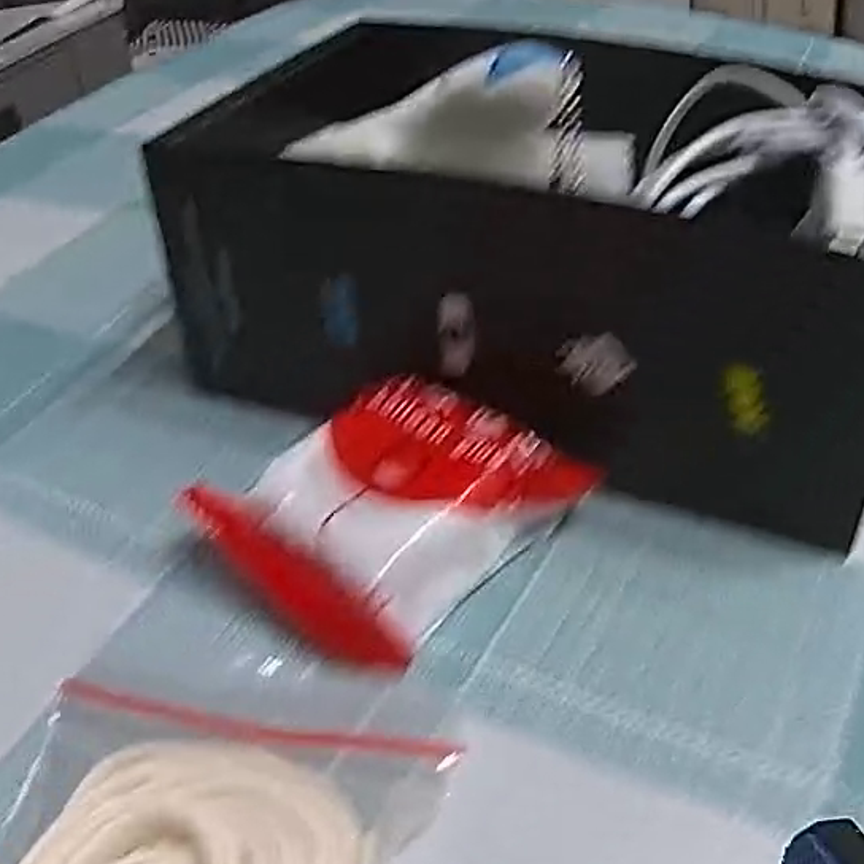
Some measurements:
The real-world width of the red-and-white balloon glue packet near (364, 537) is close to 6cm.
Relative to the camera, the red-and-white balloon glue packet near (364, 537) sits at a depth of 19cm.
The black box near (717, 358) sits 18cm from the camera.
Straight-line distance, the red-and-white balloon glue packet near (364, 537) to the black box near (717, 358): 8cm.
